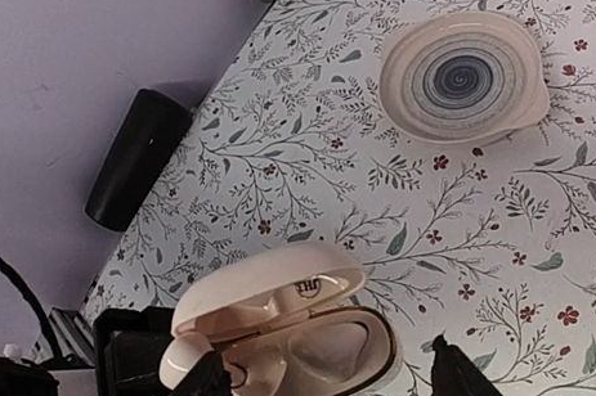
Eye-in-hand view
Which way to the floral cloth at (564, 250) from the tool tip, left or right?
Right
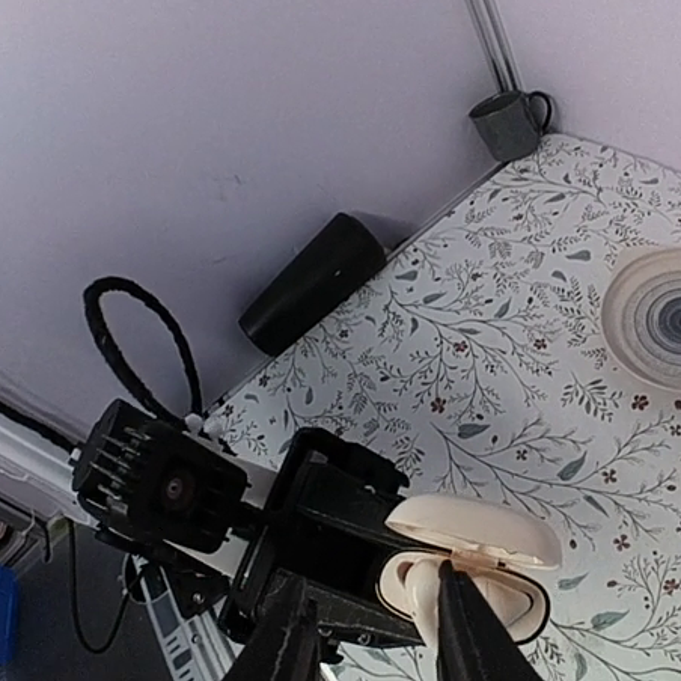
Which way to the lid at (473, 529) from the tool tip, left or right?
Right
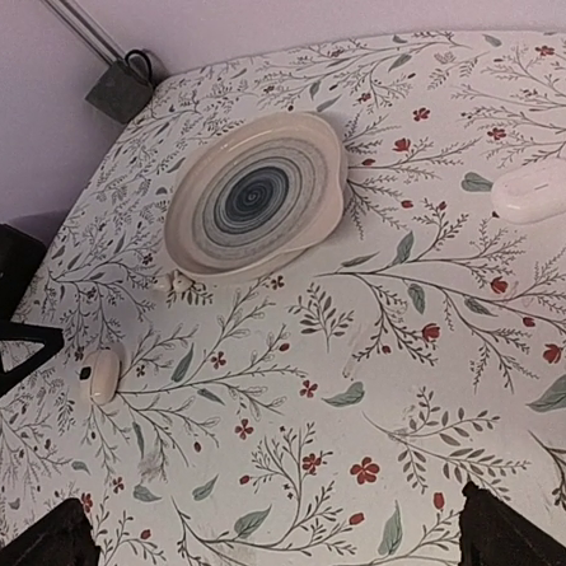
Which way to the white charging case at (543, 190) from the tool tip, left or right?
Right
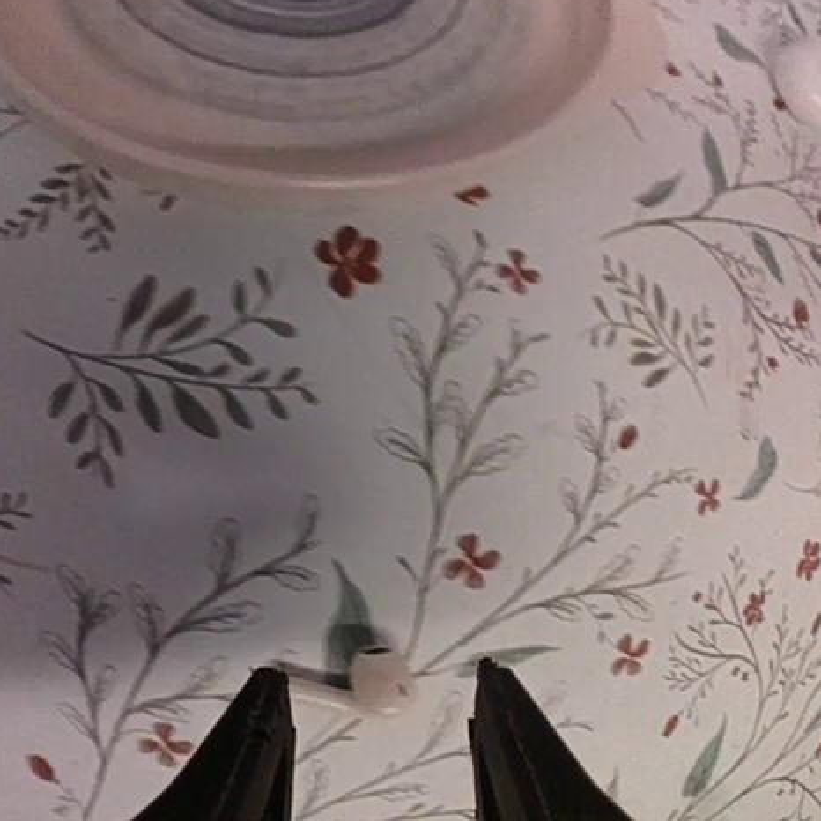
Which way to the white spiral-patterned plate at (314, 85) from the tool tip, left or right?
Left
